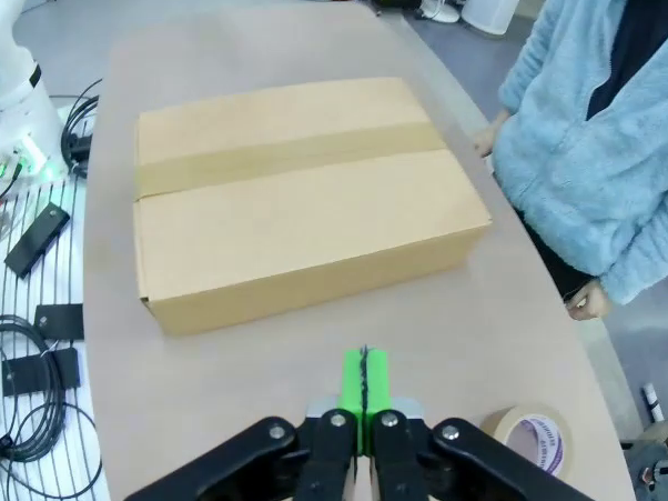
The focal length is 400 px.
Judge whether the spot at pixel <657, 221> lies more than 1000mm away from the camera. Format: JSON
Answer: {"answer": false}
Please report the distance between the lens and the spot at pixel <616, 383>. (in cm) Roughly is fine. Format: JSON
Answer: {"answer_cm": 133}
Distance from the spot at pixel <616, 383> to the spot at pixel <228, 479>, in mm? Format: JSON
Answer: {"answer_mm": 1832}
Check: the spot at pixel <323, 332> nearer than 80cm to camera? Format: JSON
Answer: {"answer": true}
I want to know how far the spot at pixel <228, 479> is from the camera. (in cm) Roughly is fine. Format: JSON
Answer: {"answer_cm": 8}
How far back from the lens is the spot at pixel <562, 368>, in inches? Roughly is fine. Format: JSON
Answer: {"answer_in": 17}
